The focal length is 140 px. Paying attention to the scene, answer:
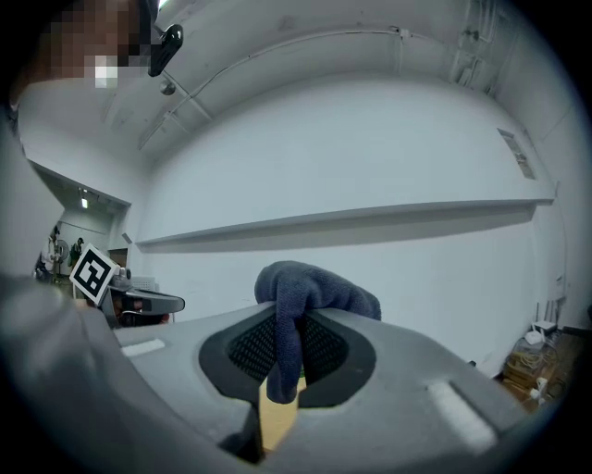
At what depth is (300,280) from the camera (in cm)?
8.9

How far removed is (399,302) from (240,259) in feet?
3.457

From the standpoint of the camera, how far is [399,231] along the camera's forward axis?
69.4 centimetres

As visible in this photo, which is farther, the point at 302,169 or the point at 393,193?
the point at 302,169

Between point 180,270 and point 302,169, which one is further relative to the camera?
point 180,270

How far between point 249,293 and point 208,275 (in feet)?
1.436

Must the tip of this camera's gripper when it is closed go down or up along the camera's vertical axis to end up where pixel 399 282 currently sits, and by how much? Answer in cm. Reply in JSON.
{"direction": "down", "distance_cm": 21.8}

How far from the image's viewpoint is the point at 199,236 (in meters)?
1.137

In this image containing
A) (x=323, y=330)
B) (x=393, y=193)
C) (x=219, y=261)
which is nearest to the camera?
(x=323, y=330)

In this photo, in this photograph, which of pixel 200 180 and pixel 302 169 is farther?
pixel 200 180

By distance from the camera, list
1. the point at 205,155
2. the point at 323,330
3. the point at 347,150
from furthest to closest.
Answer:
1. the point at 205,155
2. the point at 347,150
3. the point at 323,330

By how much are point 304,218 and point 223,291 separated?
831 millimetres

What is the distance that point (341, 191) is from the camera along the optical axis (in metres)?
0.684

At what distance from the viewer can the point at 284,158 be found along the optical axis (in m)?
0.843

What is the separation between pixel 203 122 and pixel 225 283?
2010 millimetres

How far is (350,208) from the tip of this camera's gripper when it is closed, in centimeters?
64.0

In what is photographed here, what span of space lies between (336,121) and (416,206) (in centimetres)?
76.1

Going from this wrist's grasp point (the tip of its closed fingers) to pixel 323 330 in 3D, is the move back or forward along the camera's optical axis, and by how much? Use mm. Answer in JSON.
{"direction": "back", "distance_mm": 36}

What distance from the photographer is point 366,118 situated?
73.9 centimetres

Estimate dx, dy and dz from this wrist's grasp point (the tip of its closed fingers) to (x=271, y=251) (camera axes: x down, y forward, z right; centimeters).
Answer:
(6.3, 80.2, -14.5)

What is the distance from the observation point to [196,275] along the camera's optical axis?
42.79 inches

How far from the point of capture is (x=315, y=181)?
740mm

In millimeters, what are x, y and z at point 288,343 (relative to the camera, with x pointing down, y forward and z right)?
(77, 84, -4)

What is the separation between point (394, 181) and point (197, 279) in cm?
161.5

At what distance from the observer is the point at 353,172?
27.07 inches

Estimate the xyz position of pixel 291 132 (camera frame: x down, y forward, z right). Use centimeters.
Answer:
(-73.0, 88.1, -1.9)

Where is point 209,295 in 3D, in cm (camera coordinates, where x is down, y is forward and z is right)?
(51.6, 100.1, -70.6)
